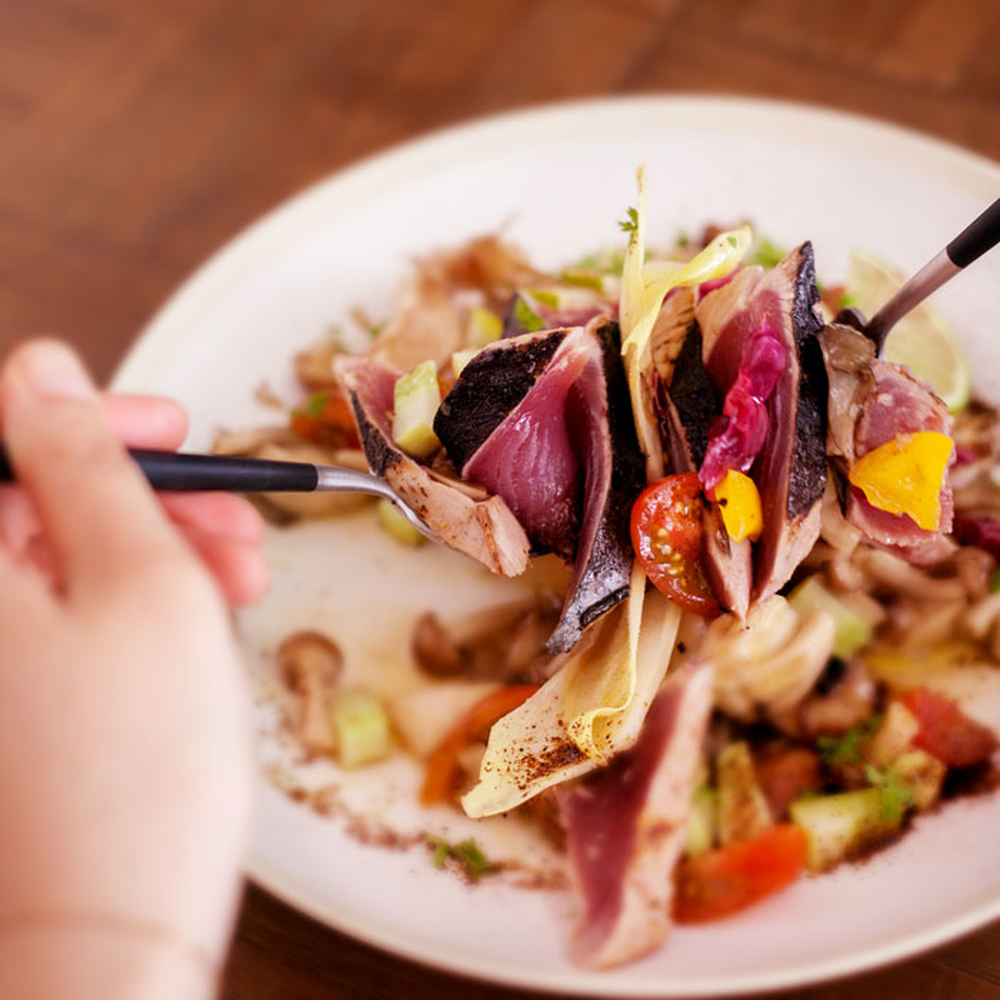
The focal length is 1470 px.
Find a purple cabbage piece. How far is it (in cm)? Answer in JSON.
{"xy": [745, 409], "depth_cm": 29.6}
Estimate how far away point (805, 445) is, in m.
0.295
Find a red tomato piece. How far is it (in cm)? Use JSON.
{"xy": [673, 542], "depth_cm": 30.2}
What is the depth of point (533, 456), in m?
0.310
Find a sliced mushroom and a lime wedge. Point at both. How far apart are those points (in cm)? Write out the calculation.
Sliced mushroom: pixel (487, 640), depth: about 36.7 cm
Lime wedge: pixel (912, 330), depth: about 34.2 cm
Difference in the image plane: about 12.3 cm
Depth difference = 36.7 - 34.2 = 2.5 cm
Distance = sqrt(difference in the image plane^2 + depth difference^2) = sqrt(12.3^2 + 2.5^2) = 12.6 cm
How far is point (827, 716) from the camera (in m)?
0.352
